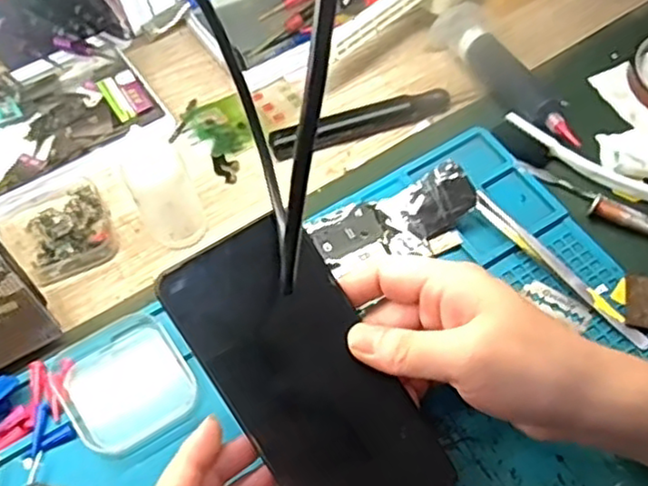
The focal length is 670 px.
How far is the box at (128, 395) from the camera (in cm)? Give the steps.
Opposite edges: (73, 427), (183, 356)
Actual size ≈ 7.1 cm
Size in pixels = √((183 − 73)² + (427 − 356)²) = 131 px
Distance from the camera = focal length × actual size / size in pixels = 670 × 7.1 / 131 = 36.3 cm
